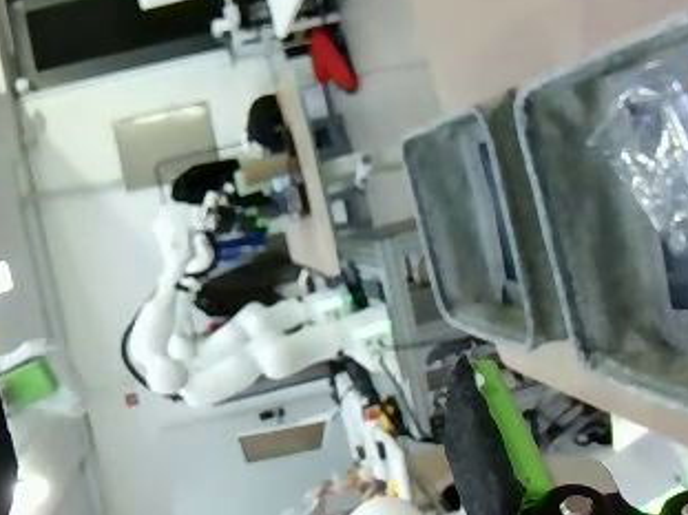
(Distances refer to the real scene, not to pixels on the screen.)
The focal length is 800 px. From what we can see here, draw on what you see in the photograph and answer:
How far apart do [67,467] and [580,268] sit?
486.9 centimetres

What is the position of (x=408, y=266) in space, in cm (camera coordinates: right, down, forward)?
(18.4, 2.7, 229.9)

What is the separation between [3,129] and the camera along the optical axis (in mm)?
5325

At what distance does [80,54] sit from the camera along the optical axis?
5.670 metres

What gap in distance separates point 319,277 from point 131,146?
3.533 metres

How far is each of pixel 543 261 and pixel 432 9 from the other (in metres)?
0.430

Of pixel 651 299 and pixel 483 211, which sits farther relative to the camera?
pixel 483 211

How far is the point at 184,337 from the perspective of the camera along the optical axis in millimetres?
2352

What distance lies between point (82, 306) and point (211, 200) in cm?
366.4

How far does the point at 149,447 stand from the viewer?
5725mm

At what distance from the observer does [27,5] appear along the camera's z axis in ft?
18.121

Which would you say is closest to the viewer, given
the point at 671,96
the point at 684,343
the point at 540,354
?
the point at 671,96

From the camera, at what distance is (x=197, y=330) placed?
2.431 metres

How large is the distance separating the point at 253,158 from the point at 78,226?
3607 mm

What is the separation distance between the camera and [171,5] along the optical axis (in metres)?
5.789

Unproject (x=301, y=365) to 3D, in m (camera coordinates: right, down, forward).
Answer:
(-0.116, 0.314, 2.333)

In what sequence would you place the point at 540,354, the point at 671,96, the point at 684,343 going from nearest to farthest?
the point at 671,96 → the point at 684,343 → the point at 540,354

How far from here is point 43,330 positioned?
5285mm

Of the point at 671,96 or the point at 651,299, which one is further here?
the point at 651,299

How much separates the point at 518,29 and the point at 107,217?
534.8 centimetres

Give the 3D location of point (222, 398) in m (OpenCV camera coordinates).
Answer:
(-0.351, 0.422, 2.358)

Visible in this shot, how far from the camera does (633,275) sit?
0.614 metres
